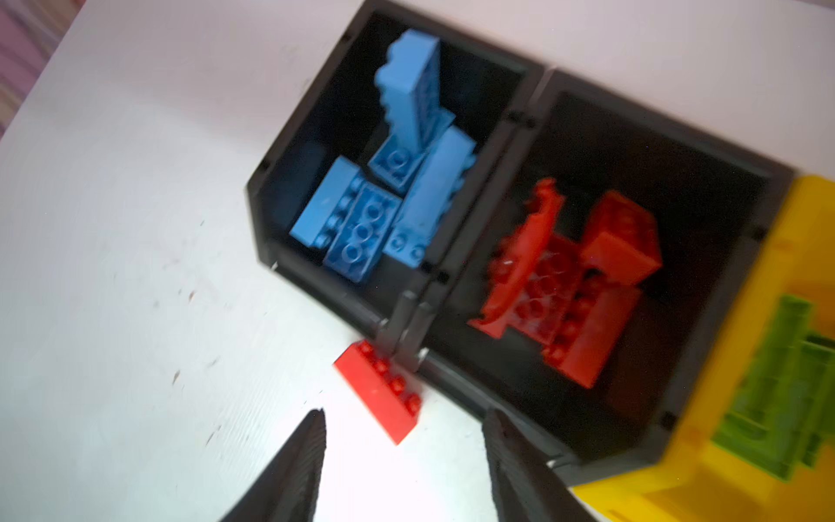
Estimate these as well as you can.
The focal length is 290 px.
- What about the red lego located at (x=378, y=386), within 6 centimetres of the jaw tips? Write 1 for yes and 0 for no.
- 0
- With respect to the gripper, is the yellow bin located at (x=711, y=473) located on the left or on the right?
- right
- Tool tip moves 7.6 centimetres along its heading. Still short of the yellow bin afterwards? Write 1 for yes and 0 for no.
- 0
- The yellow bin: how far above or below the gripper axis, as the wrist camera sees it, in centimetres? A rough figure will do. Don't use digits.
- eleven centimetres down
